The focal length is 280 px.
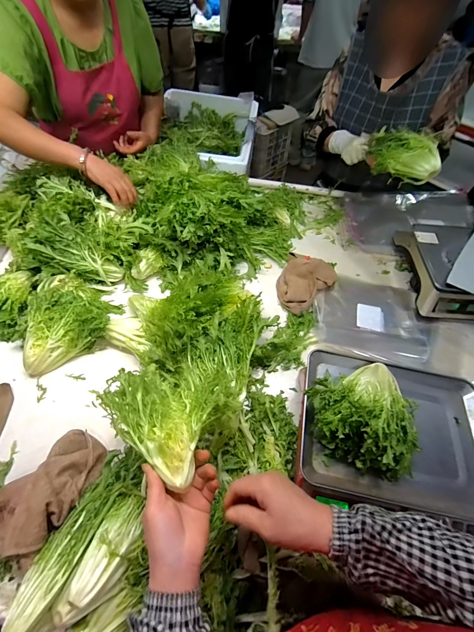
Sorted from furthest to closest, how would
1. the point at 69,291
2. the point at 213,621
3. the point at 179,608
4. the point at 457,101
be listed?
the point at 457,101
the point at 69,291
the point at 213,621
the point at 179,608

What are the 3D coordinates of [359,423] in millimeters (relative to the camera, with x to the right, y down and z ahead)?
(180, 158, 415)

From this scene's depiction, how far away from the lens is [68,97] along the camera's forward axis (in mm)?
804

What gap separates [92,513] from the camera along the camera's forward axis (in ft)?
1.43

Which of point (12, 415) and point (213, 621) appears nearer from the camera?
point (213, 621)

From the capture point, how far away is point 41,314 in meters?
0.61

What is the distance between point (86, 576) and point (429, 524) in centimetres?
43.2

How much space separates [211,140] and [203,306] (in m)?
1.02

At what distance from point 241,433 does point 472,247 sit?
0.84m

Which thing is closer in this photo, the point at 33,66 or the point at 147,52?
the point at 33,66

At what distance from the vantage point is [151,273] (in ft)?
2.52

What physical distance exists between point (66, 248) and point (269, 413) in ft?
2.08

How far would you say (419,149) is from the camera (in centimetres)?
64.6

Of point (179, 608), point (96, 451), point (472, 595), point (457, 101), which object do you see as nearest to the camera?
point (472, 595)

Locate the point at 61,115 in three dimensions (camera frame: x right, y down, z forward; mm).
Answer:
(-533, -609, 856)

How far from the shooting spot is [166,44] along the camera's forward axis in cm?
202.8

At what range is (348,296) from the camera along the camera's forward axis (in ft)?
2.59

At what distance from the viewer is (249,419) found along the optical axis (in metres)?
0.57

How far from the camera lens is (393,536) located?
1.000 ft

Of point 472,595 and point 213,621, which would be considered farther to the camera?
point 213,621

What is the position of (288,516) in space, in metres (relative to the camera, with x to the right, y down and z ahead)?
(0.058, 0.226, 0.319)

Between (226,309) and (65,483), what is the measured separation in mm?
449

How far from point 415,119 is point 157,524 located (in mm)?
1153
